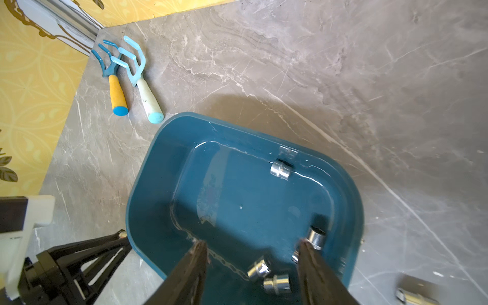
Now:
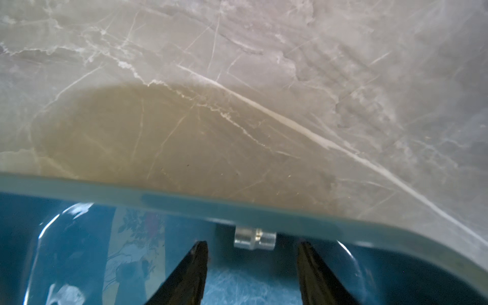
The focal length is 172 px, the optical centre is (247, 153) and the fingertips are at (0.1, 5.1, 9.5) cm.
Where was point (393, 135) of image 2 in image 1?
[371, 142]
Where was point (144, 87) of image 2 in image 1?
[245, 96]
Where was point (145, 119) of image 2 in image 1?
[242, 111]
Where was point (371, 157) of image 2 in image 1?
[354, 151]
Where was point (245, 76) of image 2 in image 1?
[295, 98]
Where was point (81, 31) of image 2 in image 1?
[223, 67]
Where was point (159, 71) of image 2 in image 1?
[254, 90]
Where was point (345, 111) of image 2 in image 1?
[345, 124]
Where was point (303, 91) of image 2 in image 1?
[324, 110]
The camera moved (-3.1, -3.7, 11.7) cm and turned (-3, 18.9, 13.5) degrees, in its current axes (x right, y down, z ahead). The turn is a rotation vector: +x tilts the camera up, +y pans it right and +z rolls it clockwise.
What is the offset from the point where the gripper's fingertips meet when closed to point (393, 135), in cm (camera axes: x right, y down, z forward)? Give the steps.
In image 1: (371, 142)
Lens distortion: small
Without the rotation = (371, 142) rotated by (3, -18.9, -13.5) degrees = (294, 117)
Shift in x = 294 - 393 = -99 px
Pixels from centre = 294 - 247 = 47 px
Depth = (focal length · move right - pixels from centre · move ahead) / shift = (172 · (-3.1) - 47 · 11.7) / (-99) = (-533.2 - 549.9) / (-99) = -1083.1 / (-99) = 10.9 cm
Right of the camera = (x - centre x) · depth / focal length = (393 - 247) · 10.9 / 172 = 9.3 cm
Down from the camera = (y - centre y) · depth / focal length = (135 - 153) · 10.9 / 172 = -1.1 cm
From the fingertips = (right, down, depth) - fingertips = (9.3, -1.1, 10.9) - (0.1, 5.1, 9.5) = (9.2, -6.2, 1.4) cm
Between the fingers? no
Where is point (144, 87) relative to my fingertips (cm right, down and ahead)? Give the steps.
In image 1: (245, 96)
Lens distortion: small, but non-square pixels can throw off triangulation
Depth by eye ≈ 12.8 cm
Right of the camera ≈ -7.7 cm
Down from the camera ≈ -4.6 cm
From the fingertips = (right, down, depth) - fingertips = (-7.7, -4.6, 12.8) - (0.1, 5.1, 9.5) = (-7.8, -9.7, 3.3) cm
Between the fingers? no
